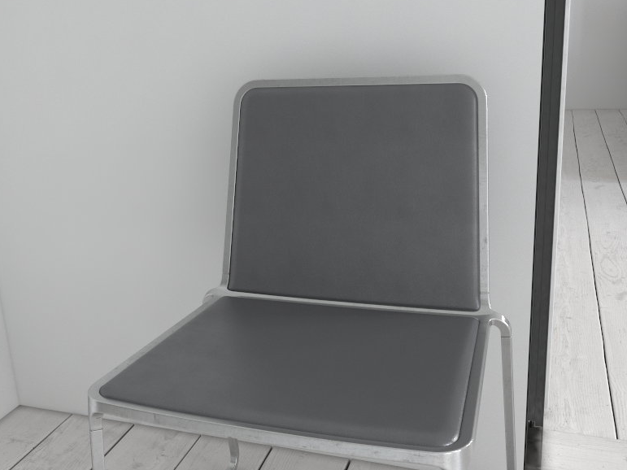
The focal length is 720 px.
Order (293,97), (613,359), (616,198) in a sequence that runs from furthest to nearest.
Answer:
(616,198) > (613,359) > (293,97)

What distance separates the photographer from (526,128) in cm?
122

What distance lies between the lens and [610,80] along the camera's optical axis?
5745 millimetres

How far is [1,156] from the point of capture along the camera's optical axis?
5.14 ft

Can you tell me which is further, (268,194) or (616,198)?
(616,198)

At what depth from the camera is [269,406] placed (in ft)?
2.81

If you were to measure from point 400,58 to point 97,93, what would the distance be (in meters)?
0.62

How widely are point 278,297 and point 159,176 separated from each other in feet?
1.35

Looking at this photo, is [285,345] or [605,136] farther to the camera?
[605,136]

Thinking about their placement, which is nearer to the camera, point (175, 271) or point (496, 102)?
point (496, 102)

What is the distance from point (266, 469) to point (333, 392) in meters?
0.69

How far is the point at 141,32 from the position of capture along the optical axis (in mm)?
1374

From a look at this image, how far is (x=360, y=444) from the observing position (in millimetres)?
780

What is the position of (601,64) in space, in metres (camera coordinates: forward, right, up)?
(5.73, 2.24, 1.33)

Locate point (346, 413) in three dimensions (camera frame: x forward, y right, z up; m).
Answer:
(0.84, 0.04, -0.21)

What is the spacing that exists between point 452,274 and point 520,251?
0.69 feet

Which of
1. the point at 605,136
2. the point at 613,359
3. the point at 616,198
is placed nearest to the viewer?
the point at 613,359

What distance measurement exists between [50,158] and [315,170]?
0.66m

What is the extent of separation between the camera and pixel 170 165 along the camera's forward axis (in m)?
1.44

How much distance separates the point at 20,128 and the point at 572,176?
297cm

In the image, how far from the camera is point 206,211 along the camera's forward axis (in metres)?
1.45

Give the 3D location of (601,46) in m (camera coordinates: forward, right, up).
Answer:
(5.69, 2.23, 1.46)

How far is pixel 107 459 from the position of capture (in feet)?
5.07
